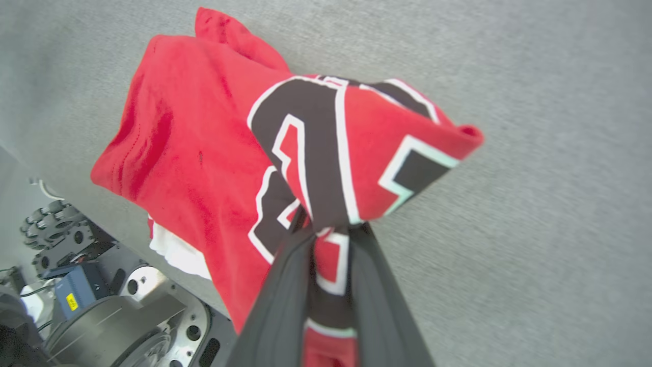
Q1. Estimate the camera's range to the surface at (557,217). Use centimeters. Round it. Answer in JSON.
A1. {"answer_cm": 16}

Q2. Estimate the camera's range to the surface at (118,207). Use centimeters. Round it. Answer in JSON.
A2. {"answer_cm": 23}

Q3. Estimate the camera's range to the surface at (306,32). Use centimeters. Round it. Answer in JSON.
A3. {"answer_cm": 19}

Q4. Estimate the camera's range to the surface at (507,103). Use centimeters. Round it. Answer in JSON.
A4. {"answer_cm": 17}

Q5. Estimate the camera's range to the surface at (63,104). Use centimeters. Round it. Answer in JSON.
A5. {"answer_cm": 23}

Q6. Estimate the camera's range to the surface at (504,320). Use centimeters. Round it. Answer in JSON.
A6. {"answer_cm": 17}

